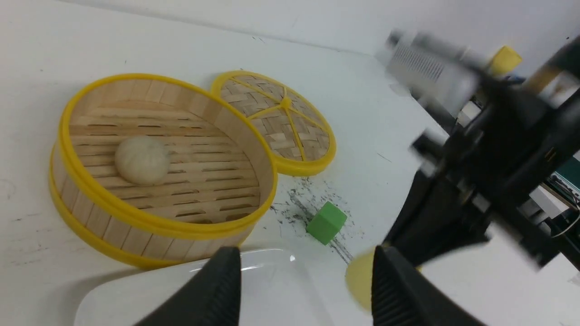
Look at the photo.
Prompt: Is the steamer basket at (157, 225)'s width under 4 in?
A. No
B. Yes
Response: A.

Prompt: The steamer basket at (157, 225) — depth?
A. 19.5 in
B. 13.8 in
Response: B.

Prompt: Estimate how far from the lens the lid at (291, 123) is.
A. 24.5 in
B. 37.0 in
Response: A.

